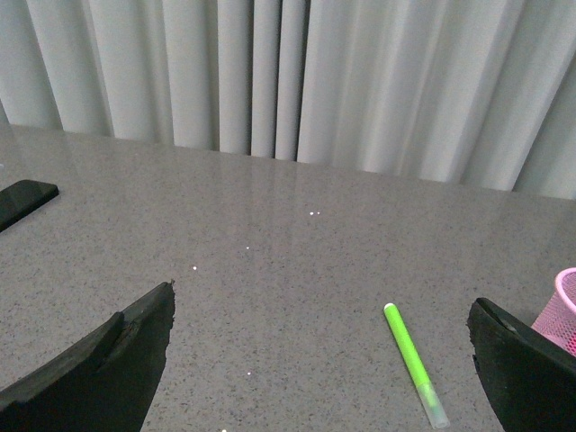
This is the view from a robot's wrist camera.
Question: Which is further off, point (545,164) or point (222,333)? Tell me briefly.
Answer: Checking point (545,164) against point (222,333), the farther from the camera turns out to be point (545,164).

Question: which one closer to camera, point (218,137) or point (195,343)? Tell me briefly.
Answer: Comparing point (218,137) with point (195,343), the nearer to the camera is point (195,343).

Question: Estimate the camera's range to point (290,117). Tell me briefly.
Answer: Point (290,117) lies at roughly 68.1 centimeters from the camera.

Question: camera to point (101,113) distance pls
Tell me briefly.
Answer: Relative to the camera, point (101,113) sits at a depth of 78.1 centimeters.

